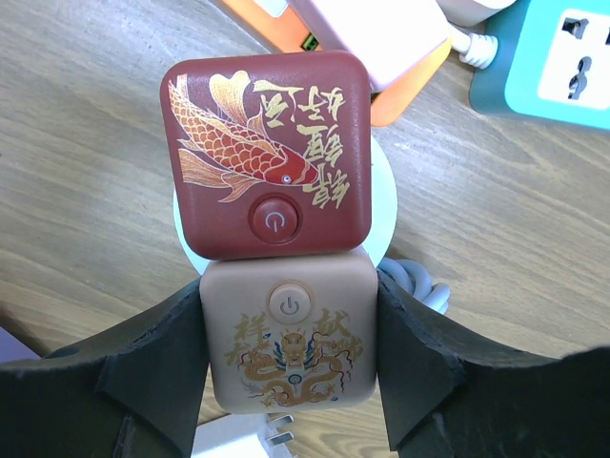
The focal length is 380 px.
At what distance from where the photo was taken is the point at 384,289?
0.120 meters

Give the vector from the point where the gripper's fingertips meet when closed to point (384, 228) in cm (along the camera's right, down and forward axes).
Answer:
(4.1, -2.1, 2.3)

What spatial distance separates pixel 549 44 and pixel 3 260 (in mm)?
277

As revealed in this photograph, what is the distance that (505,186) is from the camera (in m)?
0.201

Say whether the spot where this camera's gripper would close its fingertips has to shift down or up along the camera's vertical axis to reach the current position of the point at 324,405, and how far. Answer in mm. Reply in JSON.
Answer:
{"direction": "down", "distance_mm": 39}

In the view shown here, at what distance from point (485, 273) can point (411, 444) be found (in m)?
0.151

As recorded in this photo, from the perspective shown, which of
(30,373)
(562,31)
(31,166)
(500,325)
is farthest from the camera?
(500,325)

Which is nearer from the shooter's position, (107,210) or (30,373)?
(30,373)

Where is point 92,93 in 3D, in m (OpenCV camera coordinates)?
(-0.101, -0.065, 0.175)

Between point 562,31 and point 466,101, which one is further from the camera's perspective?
point 466,101

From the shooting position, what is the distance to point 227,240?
0.109m

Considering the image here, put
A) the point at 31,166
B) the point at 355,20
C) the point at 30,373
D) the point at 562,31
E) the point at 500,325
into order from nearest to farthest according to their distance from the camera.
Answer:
the point at 30,373 → the point at 355,20 → the point at 562,31 → the point at 31,166 → the point at 500,325

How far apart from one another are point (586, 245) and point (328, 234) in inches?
7.38

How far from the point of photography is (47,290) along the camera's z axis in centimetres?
20.2

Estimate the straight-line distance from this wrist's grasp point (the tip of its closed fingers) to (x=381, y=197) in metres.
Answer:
0.054

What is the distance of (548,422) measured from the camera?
0.140 ft

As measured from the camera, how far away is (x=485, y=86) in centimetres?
17.0

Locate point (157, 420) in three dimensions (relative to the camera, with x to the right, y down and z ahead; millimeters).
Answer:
(-36, 45, 90)

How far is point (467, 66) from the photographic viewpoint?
0.598ft

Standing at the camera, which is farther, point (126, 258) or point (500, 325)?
point (500, 325)

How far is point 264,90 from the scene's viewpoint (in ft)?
0.326

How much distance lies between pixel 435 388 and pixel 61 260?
0.656ft

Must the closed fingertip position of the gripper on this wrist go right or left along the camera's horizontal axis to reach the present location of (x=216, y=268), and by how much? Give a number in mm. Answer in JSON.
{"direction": "left", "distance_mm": 22}

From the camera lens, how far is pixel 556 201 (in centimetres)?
20.6

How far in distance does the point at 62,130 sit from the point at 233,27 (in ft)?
0.313

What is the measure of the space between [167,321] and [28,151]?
0.469 feet

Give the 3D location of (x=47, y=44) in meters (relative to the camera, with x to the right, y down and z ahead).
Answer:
(-0.117, -0.084, 0.168)
